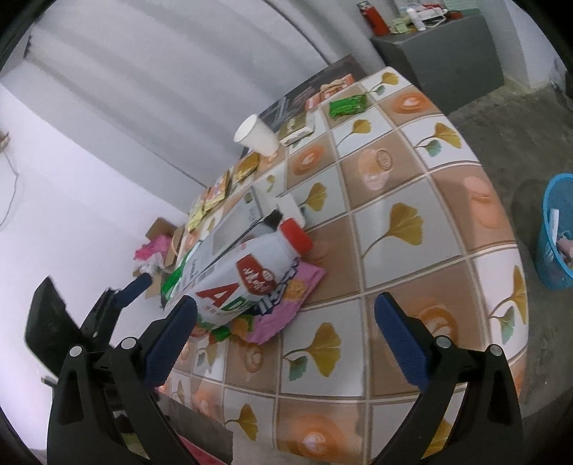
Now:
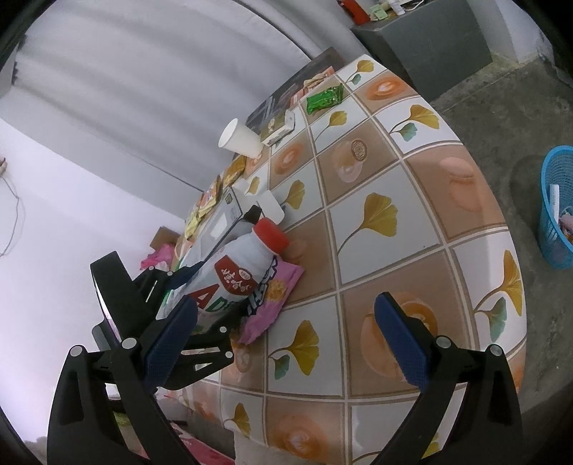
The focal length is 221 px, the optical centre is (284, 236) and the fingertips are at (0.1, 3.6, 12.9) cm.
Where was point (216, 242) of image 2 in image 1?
[233, 240]
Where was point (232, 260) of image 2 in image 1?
[256, 259]
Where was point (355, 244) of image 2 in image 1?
[381, 250]
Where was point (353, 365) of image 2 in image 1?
[376, 366]
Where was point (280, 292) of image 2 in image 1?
[299, 292]
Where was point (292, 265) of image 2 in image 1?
[314, 266]
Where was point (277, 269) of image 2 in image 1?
[297, 270]
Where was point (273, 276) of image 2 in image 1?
[293, 276]
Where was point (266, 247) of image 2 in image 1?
[292, 248]
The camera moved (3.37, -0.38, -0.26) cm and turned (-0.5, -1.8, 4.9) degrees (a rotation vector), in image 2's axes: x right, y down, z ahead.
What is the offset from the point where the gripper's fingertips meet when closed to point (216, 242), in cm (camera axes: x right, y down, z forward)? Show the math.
In image 1: (233, 240)
Lens distortion: too large to triangulate
Depth ≈ 28.1 cm
Right of the camera ≈ -9.0 cm
Down from the camera ≈ 0.9 cm
Offset = (right, down, depth) - fingertips = (-9.0, 0.9, 28.1) - (0.1, 3.6, 12.9) = (-9.1, -2.7, 15.2) cm
If I closed now, would that point be between the fingertips? no
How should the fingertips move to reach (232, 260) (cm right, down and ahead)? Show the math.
In image 1: (256, 259)
Lens distortion: small
Corrected for the turn = (256, 259) rotated by (0.5, 1.8, -4.9) degrees = (265, 259)
Parallax in x = 265 - 232 = 33 px
Pixels from centre = 265 - 284 = -19 px
Depth = (focal length * move right - pixels from centre * move ahead) / parallax = (221 * 3.37 - (-19) * (-0.26)) / 33 = (744.77 - 4.94) / 33 = 739.83 / 33 = 22.4 cm
Right of the camera = (x - centre x) * depth / focal length = (232 - 284) * 22.4 / 221 = -5.3 cm
Down from the camera = (y - centre y) * depth / focal length = (260 - 236) * 22.4 / 221 = 2.4 cm
Offset = (right, down, depth) - fingertips = (-5.3, 2.4, 22.4) - (0.1, 3.6, 12.9) = (-5.4, -1.2, 9.5) cm
If I closed now, would that point be between the fingertips? no
